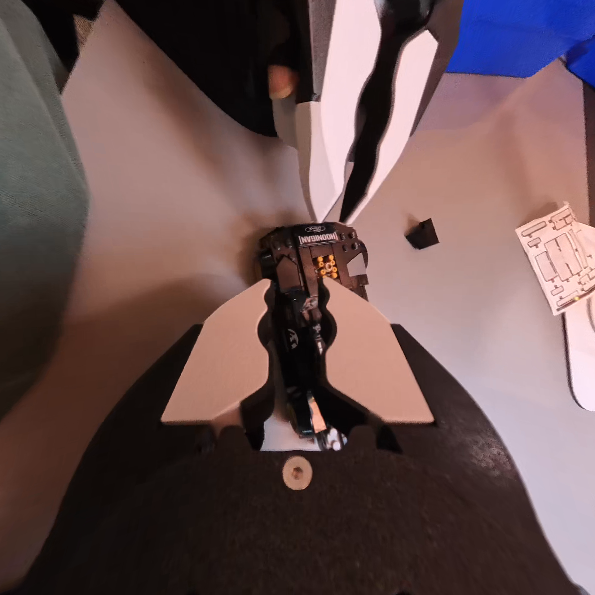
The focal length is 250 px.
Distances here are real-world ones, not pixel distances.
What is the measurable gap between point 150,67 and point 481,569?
28.0 centimetres

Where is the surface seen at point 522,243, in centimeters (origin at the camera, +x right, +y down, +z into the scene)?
(25.4, -6.1, 28.2)

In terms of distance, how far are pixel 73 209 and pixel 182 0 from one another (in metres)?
0.162

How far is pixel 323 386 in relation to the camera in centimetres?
7.2

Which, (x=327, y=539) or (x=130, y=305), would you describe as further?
(x=130, y=305)

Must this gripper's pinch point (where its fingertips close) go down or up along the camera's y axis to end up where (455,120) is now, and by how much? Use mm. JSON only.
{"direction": "up", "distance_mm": 187}

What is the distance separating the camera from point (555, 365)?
27.3 cm

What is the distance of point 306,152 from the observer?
4.63 inches

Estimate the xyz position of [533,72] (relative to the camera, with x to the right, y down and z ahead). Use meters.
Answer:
(0.304, -0.289, 0.321)

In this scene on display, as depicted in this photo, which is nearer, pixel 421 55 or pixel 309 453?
pixel 309 453

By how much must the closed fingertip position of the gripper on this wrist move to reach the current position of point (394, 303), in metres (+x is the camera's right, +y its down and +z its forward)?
(0.084, 0.014, 0.072)

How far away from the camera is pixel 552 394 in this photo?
26.5 cm

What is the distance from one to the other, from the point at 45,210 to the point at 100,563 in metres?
0.152

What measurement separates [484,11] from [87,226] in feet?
1.172

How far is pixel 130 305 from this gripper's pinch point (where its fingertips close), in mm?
103

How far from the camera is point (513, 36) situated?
0.249 metres

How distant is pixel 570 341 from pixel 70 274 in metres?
0.465

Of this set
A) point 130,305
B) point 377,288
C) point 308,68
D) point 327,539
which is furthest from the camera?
point 377,288

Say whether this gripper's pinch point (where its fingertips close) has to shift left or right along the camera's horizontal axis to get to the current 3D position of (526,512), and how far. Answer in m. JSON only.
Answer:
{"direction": "right", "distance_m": 0.044}

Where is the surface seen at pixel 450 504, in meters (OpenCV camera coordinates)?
(0.028, 0.037, 0.045)

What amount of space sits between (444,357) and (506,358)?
82 mm

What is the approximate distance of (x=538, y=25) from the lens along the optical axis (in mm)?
243

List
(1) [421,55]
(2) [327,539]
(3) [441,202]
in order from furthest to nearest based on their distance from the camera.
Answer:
1. (3) [441,202]
2. (1) [421,55]
3. (2) [327,539]

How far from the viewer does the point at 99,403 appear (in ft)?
0.465

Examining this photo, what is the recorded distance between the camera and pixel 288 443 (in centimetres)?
17.2

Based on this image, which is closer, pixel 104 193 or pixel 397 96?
pixel 397 96

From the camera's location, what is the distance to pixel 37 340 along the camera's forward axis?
126 mm
